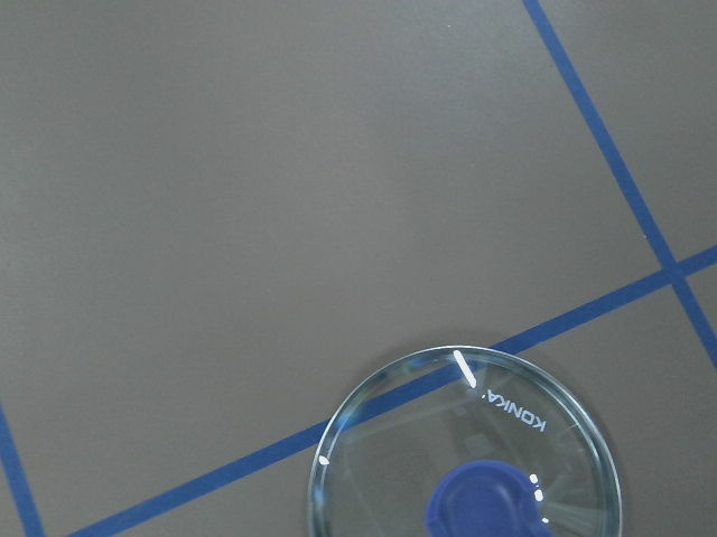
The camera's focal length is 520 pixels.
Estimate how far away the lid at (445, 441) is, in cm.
30.0
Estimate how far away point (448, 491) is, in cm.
25.2
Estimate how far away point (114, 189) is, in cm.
32.1
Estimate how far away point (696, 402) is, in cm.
31.0
